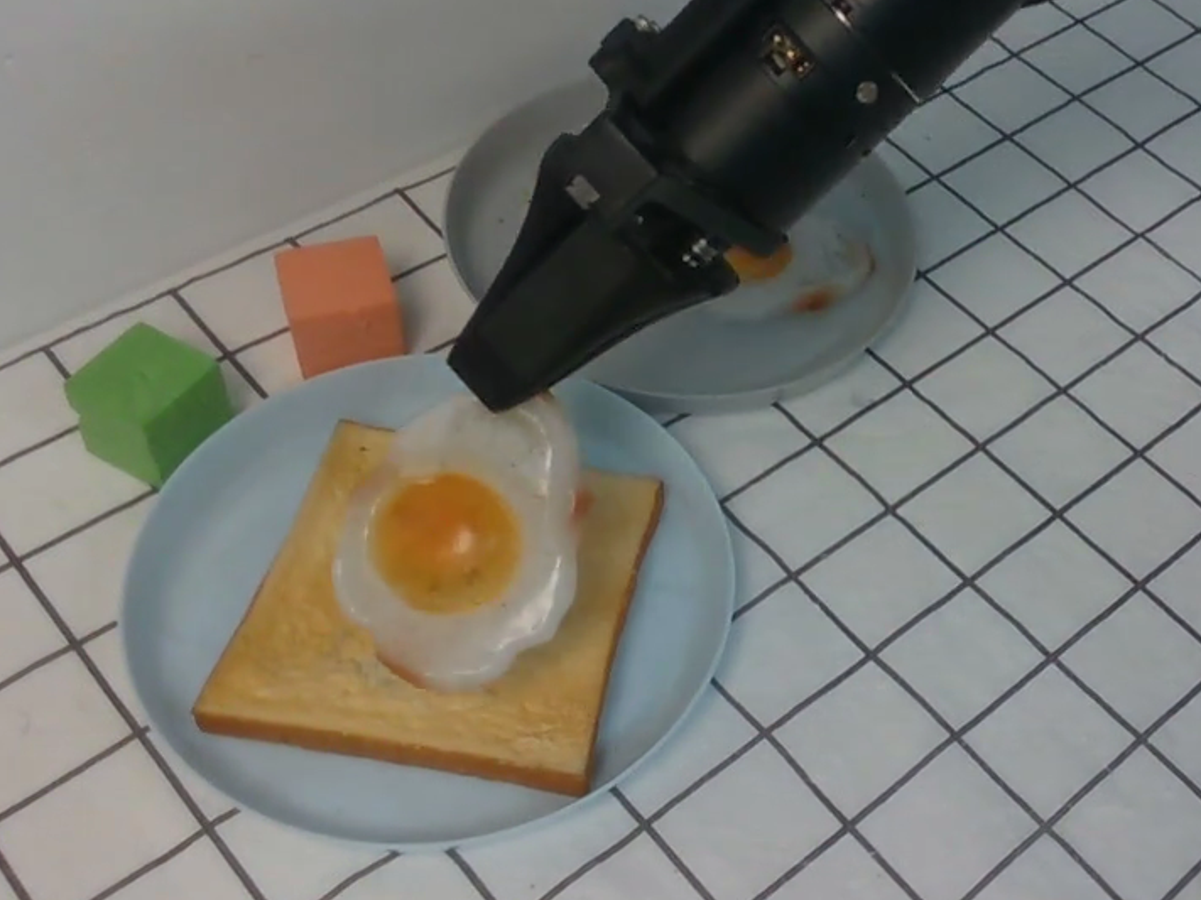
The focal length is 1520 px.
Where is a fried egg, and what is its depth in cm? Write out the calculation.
Position in the image: (455, 568)
Endpoints: (456, 399), (456, 689)
Size in the image = 689 - 399 = 290 px
Physical size ≈ 8.7 cm
Distance from the camera = focal length × physical size / size in the image = 1520 × 8.7 / 290 = 45.6 cm
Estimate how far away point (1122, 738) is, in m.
0.51
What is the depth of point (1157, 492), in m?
0.58
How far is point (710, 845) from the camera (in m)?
0.46
